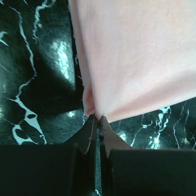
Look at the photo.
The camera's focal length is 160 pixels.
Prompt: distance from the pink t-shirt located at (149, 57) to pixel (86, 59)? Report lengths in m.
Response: 0.066 m

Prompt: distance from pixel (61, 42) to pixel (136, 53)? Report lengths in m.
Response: 0.073 m

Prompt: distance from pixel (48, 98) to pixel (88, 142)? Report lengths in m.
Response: 0.077 m

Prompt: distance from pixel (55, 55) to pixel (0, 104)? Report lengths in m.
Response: 0.060 m

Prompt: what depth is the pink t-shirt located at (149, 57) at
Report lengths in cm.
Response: 16.1 cm

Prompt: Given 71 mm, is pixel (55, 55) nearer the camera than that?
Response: no

